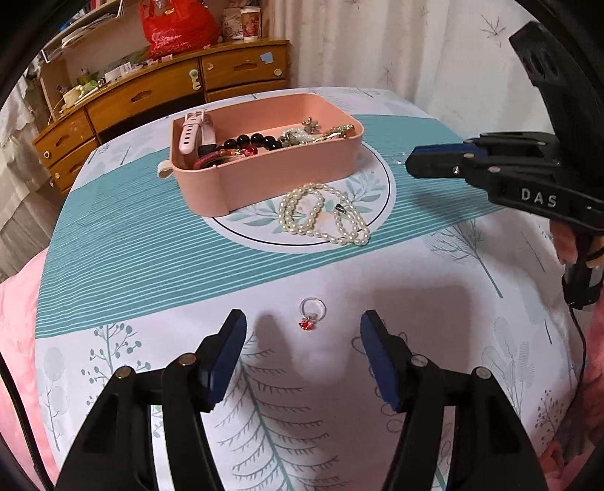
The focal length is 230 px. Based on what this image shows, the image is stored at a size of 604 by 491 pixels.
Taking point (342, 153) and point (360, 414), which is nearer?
point (360, 414)

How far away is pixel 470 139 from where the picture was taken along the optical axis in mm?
123

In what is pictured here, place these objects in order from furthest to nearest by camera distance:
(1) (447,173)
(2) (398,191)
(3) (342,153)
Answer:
(2) (398,191), (3) (342,153), (1) (447,173)

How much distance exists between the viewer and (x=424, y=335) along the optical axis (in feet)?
0.448

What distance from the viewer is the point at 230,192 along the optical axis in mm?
171

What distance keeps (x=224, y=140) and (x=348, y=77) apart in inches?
21.00

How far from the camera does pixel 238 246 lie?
0.559 ft

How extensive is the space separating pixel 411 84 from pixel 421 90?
2.7cm

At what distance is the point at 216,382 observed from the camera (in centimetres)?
6.9

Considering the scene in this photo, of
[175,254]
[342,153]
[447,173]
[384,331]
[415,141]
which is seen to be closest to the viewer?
[384,331]

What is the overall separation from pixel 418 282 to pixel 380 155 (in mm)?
164

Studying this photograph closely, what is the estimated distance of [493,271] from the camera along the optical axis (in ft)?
0.539

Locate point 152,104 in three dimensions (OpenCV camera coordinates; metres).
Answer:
(-0.568, -0.583, 0.612)

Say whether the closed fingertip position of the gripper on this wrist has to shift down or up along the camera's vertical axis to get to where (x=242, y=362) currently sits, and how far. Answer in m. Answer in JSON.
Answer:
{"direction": "down", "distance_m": 0.029}

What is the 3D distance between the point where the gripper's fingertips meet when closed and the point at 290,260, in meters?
0.047

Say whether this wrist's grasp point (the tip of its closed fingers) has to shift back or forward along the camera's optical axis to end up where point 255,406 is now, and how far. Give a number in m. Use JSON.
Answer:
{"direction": "back", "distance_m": 0.018}

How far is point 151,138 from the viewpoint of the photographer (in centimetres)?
27.3

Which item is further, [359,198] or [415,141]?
[415,141]

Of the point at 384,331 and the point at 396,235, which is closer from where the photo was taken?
the point at 384,331

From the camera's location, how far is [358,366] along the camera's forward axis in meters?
0.127

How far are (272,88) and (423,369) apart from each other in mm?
1026

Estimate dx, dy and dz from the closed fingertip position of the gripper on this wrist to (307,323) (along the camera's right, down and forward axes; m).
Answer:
(0.004, 0.007, 0.008)

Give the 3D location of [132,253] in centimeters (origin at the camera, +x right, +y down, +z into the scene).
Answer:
(-14.6, -0.3, 16.4)

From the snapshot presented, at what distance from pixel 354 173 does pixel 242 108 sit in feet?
0.497

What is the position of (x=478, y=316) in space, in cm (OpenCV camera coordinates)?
(14.3, 4.8, 14.2)

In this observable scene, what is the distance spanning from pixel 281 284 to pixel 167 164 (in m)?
0.156

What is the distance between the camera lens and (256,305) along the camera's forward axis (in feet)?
0.480
